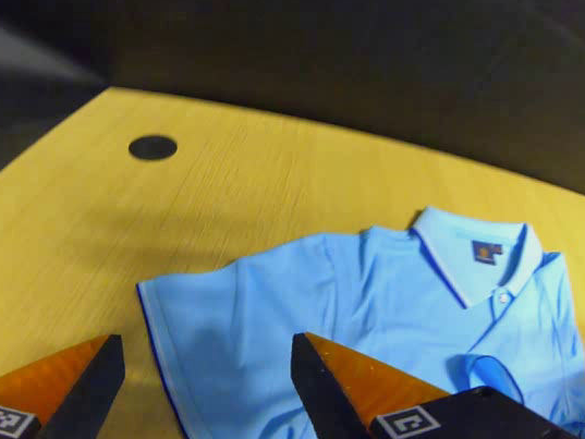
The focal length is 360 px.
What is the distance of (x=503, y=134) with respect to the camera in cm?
38.8

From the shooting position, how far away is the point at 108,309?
20.4cm

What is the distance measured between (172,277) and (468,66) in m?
0.37

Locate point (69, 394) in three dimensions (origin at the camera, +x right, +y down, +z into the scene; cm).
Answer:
(-6.6, 6.9, 8.3)

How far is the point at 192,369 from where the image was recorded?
189mm

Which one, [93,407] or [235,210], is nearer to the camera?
[93,407]

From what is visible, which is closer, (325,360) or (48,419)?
(48,419)

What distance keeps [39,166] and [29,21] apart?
0.721ft

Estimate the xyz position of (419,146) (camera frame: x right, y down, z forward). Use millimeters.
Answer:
(174, -103, 436)

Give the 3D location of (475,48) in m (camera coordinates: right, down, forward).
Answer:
(0.207, -0.189, 0.290)

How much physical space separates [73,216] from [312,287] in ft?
0.68

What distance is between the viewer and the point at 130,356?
185 millimetres

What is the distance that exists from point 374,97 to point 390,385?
350 millimetres

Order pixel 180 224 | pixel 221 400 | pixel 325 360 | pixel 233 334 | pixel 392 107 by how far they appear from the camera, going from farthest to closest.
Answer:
1. pixel 392 107
2. pixel 180 224
3. pixel 233 334
4. pixel 221 400
5. pixel 325 360

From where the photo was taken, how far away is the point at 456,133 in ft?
1.31

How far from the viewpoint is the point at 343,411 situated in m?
0.10

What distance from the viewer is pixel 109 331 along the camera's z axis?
192mm

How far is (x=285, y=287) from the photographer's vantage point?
0.25 meters

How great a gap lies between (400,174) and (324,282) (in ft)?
0.62

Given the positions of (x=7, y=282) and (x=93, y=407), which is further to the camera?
(x=7, y=282)

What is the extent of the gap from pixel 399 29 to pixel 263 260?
0.917ft

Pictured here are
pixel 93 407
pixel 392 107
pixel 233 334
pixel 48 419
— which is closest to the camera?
pixel 48 419

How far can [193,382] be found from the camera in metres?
0.18
